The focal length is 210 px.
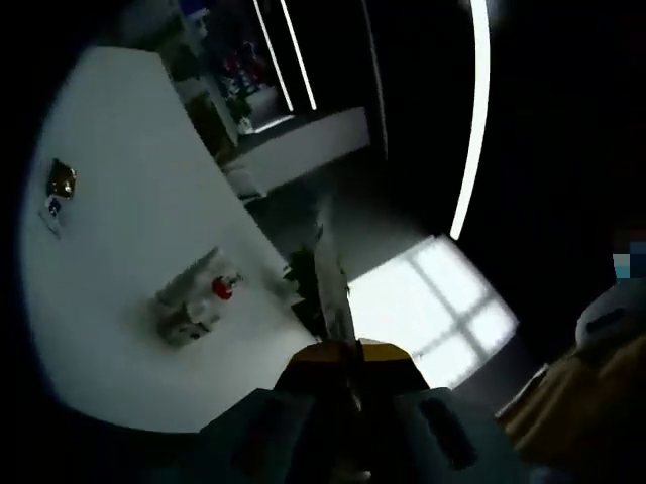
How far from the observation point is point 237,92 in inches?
133.17

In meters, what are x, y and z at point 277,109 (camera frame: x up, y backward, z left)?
(3.484, -4.339, 1.689)

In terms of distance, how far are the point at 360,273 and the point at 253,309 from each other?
79.61 inches

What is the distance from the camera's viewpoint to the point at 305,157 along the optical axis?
273.0 cm

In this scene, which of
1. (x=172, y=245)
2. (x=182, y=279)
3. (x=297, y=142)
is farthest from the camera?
(x=297, y=142)

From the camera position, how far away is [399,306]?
7.653 ft

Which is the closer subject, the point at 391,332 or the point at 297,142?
the point at 391,332

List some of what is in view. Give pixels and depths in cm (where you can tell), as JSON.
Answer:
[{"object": "table", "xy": [111, 232]}, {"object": "red cap", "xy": [222, 288], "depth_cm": 29.6}, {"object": "window", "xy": [434, 313]}, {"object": "bottles", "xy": [192, 304], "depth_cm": 23.5}, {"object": "plant", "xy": [303, 277], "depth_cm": 103.0}]

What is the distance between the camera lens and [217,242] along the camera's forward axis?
0.628 meters

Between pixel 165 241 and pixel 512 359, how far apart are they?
2.933 meters

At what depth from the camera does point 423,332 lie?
2110mm

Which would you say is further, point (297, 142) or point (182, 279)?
point (297, 142)

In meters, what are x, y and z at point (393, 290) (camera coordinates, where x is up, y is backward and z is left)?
(-0.498, -2.447, -0.572)

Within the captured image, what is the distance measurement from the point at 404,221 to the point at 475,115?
5.996ft

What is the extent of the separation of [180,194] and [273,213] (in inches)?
114.89

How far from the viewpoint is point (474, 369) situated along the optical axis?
172.1cm

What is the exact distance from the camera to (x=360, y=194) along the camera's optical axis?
3.288m

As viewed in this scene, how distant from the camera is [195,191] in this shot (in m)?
0.594
